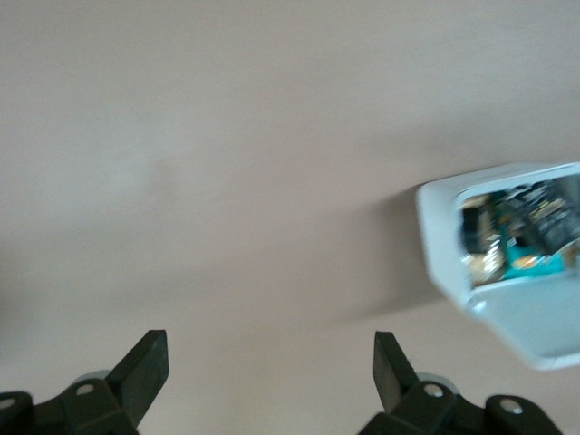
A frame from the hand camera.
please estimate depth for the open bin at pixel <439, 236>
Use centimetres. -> 40.6 cm
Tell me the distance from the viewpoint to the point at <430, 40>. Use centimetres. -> 43.1 cm
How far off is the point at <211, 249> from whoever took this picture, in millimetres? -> 487 mm
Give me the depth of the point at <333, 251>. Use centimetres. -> 48.7 cm
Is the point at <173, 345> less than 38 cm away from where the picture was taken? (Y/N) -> N
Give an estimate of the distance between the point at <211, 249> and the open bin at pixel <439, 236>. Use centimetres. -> 29.4 cm
